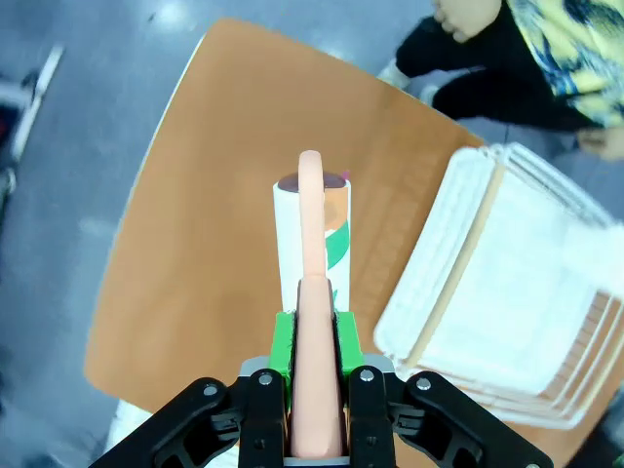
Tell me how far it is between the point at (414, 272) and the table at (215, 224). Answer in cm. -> 27.8
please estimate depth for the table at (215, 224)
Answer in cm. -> 43.9
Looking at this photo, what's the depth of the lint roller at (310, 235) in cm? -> 15.8
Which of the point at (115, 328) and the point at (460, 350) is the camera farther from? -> point at (460, 350)
